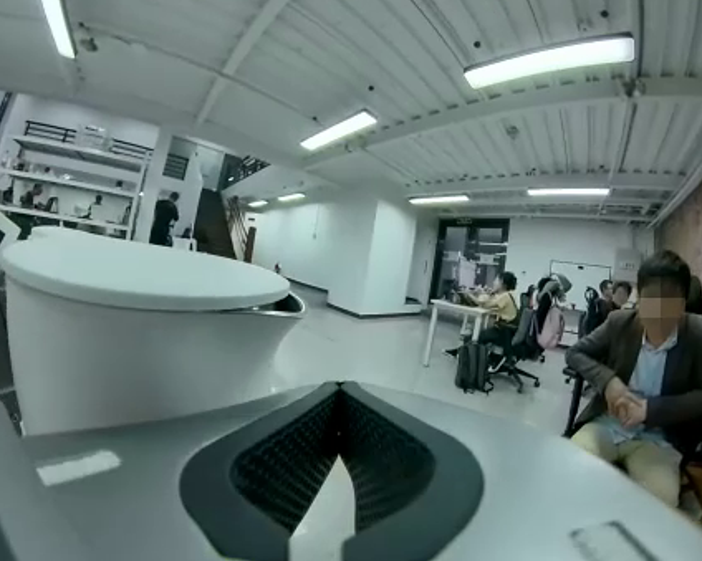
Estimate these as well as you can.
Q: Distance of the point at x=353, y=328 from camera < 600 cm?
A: yes
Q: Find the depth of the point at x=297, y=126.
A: About 324.0 cm from the camera.
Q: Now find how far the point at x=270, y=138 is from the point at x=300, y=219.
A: Straight line: 250.4 cm.
